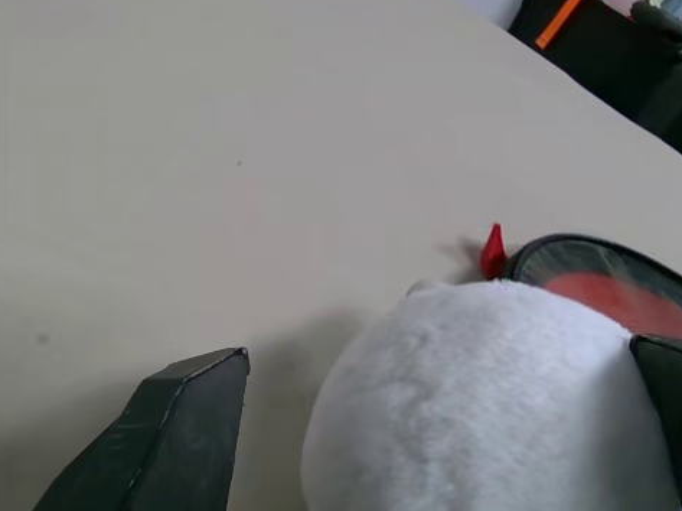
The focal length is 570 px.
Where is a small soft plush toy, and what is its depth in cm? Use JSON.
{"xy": [486, 465], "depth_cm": 8.2}
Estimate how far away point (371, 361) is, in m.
0.100
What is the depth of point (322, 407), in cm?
10.0
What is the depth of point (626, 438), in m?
0.089
